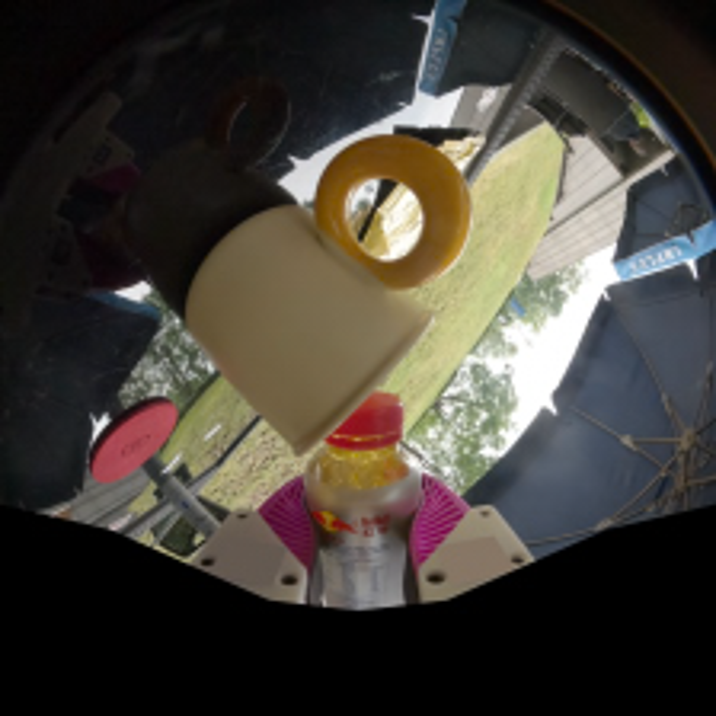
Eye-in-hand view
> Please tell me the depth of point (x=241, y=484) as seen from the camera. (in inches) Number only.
119.1
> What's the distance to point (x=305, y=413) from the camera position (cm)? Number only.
6.1
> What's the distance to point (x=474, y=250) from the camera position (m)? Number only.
3.360
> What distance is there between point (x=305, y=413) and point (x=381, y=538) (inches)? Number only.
2.9
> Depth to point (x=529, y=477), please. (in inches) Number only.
56.4
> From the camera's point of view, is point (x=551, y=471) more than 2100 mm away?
No.
